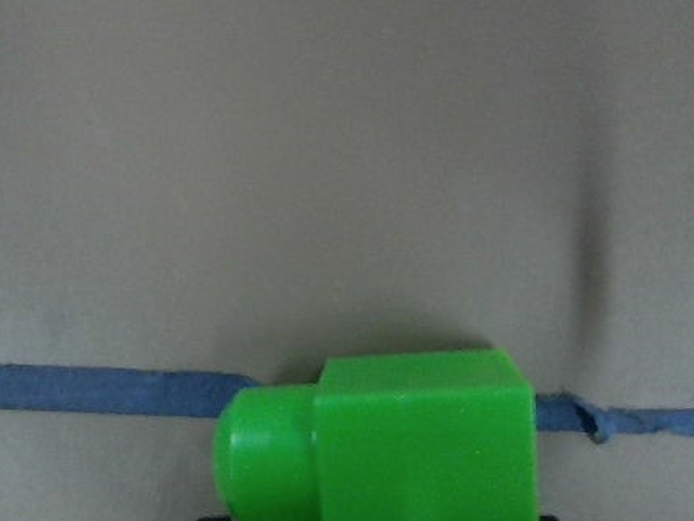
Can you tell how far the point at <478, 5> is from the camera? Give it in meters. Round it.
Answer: I'd say 0.15 meters.
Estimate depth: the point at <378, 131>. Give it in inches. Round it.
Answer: Close to 6 inches.
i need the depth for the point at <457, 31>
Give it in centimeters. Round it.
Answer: 16 centimeters from the camera.
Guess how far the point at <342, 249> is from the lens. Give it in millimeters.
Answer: About 159 millimeters from the camera.
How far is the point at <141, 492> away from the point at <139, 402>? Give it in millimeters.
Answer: That's roughly 21 millimeters.
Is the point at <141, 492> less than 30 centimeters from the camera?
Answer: Yes.
